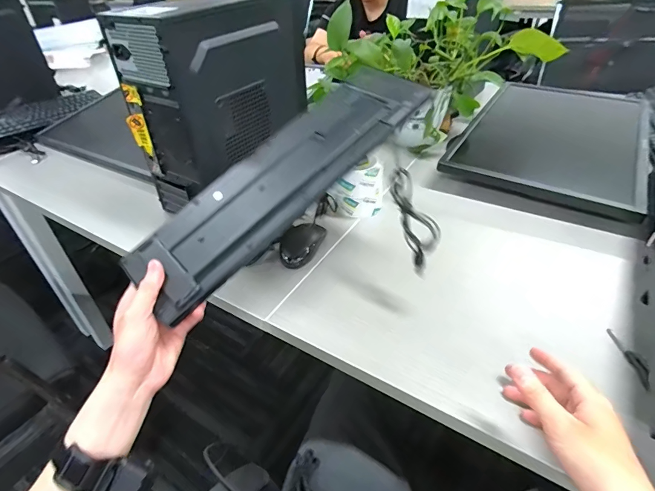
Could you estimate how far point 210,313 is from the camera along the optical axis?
4.526ft

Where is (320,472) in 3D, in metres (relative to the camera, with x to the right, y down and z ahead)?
(-0.010, 0.299, 0.512)

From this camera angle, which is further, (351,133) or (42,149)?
(42,149)

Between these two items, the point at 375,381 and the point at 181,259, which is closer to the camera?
the point at 181,259

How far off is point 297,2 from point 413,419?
3.510 ft

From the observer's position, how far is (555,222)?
729 mm

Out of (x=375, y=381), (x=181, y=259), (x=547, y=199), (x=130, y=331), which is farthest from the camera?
(x=547, y=199)

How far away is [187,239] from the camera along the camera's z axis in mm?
448

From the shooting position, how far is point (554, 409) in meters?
0.35

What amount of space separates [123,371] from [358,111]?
40.5 centimetres

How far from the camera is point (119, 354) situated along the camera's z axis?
37.8cm

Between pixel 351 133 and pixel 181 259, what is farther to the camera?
pixel 351 133

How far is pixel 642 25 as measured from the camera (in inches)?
63.61

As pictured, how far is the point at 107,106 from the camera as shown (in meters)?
1.19

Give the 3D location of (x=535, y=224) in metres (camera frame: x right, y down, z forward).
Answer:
(0.372, -0.038, 0.726)

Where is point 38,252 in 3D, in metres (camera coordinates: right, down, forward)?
(-0.852, 0.020, 1.086)

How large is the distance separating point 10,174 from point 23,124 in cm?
18.4

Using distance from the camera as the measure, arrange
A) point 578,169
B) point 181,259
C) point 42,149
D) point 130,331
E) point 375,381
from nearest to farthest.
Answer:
1. point 130,331
2. point 181,259
3. point 375,381
4. point 42,149
5. point 578,169

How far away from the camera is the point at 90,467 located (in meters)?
0.35

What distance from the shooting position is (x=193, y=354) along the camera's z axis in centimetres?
131.4

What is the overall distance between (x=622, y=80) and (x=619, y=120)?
4.148 feet

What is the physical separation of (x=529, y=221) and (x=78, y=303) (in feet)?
4.44

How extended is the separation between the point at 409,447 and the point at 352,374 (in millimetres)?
767
